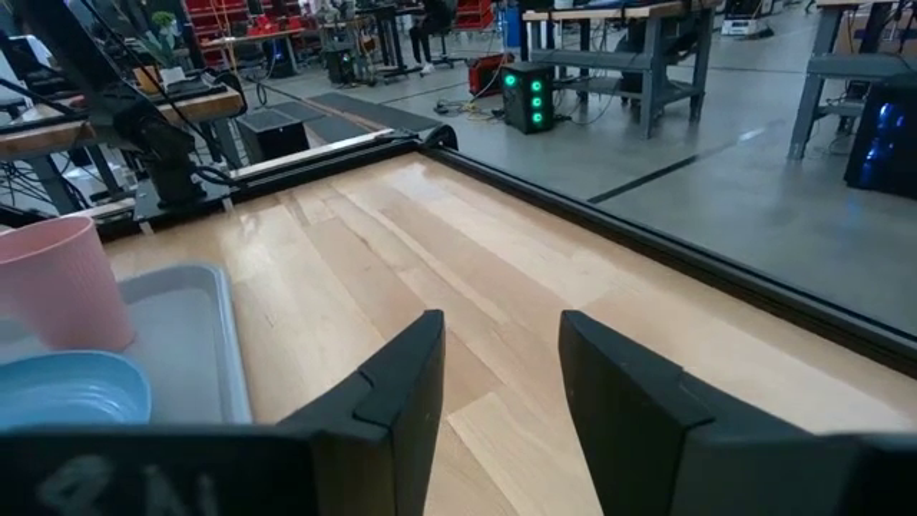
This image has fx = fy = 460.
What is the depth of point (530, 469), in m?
0.255
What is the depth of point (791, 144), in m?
2.826
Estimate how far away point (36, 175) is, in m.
1.797
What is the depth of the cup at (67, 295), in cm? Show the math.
Real size ≈ 10.6 cm
Edges: (67, 218), (67, 349)
Size in the image = 349 - 218 = 131 px
Depth = focal length · real size / size in the image = 460 · 10.6 / 131 = 37.2 cm
